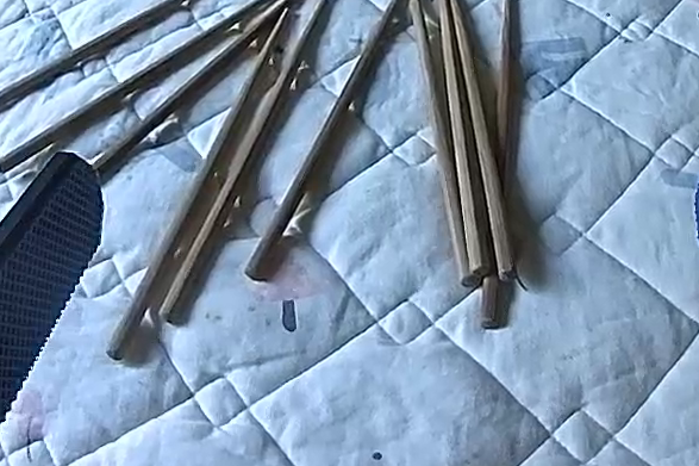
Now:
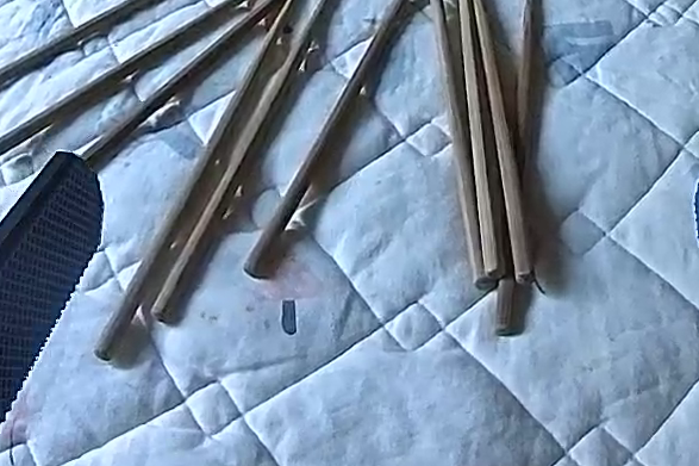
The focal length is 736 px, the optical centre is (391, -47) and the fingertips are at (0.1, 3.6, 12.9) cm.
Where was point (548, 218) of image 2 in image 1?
[528, 221]
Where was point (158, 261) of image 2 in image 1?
[164, 268]
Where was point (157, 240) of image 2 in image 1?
[162, 248]
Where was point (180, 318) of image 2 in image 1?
[186, 319]
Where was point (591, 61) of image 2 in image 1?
[566, 75]
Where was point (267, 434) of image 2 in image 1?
[271, 424]
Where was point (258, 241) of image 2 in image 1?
[258, 247]
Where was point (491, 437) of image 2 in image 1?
[480, 421]
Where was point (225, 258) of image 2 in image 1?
[227, 263]
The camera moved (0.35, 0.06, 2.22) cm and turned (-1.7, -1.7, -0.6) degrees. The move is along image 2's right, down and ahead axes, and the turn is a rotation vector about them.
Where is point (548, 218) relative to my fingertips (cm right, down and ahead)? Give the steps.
Match in image 1: (528, 221)
Lens distortion: noticeable, but triangulation still works here
Without the rotation = (528, 221) rotated by (1.7, 1.7, 0.6) degrees = (546, 200)
Parallax in y = 200 − 218 = -18 px
Pixels from centre = 200 − (-47) = 247 px
Depth = (focal length × move down − pixels from centre × move ahead) / parallax = (736 × 0.06 − 247 × 2.22) / (-18) = (44.16 − 548.34) / (-18) = -504.18 / (-18) = 28.0 cm
Right of the camera ≈ 6.4 cm
Down from the camera ≈ 10.8 cm
Offset = (right, down, depth) − fingertips = (6.4, 10.8, 28.0) − (0.1, 3.6, 12.9) = (6.3, 7.2, 15.1) cm
If I closed now, would that point be between the fingertips? no
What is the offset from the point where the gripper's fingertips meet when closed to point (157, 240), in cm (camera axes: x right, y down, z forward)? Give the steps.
Match in image 1: (162, 248)
Lens distortion: noticeable, but triangulation still works here
Without the rotation = (162, 248) rotated by (1.7, 1.7, 0.6) degrees = (185, 218)
Parallax in x = 185 − 157 = 28 px
Pixels from centre = 185 − 391 = -206 px
Depth = (focal length × move right − pixels from centre × move ahead) / parallax = (736 × 0.35 − (-206) × 2.22) / 28 = (257.6 − (-457.32)) / 28 = 714.92 / 28 = 25.5 cm
Right of the camera ≈ -8.9 cm
Down from the camera ≈ 10.9 cm
Offset = (right, down, depth) − fingertips = (-8.9, 10.9, 25.5) − (0.1, 3.6, 12.9) = (-9.0, 7.3, 12.6) cm
If I closed now, would that point be between the fingertips? no
